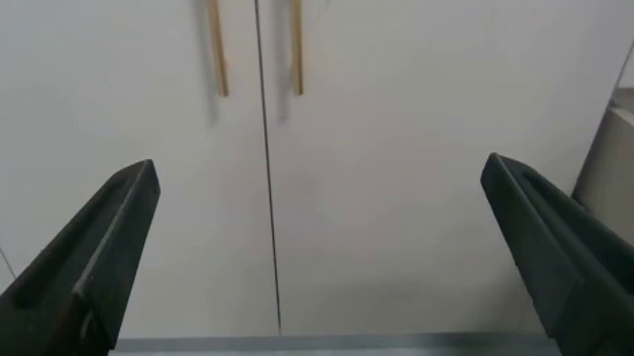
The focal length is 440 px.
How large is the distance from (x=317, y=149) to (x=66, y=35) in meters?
0.284

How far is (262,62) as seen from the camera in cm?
45.6

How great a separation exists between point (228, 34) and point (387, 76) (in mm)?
169

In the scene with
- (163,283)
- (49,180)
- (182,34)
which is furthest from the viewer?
(163,283)

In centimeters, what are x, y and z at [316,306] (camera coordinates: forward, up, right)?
(66.6, -19.6, -0.2)

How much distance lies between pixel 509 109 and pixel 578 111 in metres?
0.079

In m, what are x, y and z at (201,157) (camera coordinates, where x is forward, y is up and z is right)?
(0.510, 0.024, -0.136)

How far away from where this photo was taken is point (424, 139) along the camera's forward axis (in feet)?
1.691

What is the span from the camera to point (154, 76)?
453mm

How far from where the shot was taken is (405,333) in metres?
0.712

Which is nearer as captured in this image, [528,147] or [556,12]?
[556,12]

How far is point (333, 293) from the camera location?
0.652 meters

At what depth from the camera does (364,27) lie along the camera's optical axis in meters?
0.441

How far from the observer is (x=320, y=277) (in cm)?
63.0

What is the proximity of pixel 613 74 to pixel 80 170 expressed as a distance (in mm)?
604

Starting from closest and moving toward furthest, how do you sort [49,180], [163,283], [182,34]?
[182,34], [49,180], [163,283]

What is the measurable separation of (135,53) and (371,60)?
24.0cm

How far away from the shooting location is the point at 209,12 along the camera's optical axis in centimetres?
39.7

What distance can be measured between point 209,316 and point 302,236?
215mm

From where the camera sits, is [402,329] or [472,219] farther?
[402,329]

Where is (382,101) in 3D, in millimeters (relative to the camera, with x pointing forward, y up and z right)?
(486, 82, 69)

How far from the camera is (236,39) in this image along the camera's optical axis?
0.438m
